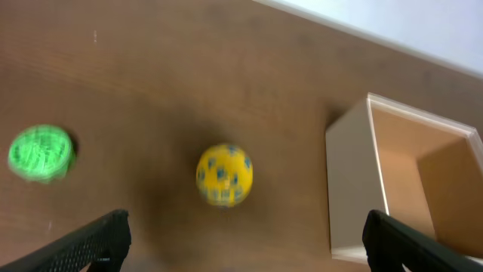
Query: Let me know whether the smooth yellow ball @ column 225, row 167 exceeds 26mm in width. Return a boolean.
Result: true
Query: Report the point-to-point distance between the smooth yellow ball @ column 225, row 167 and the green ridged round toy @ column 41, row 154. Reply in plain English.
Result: Best guess: 187mm.
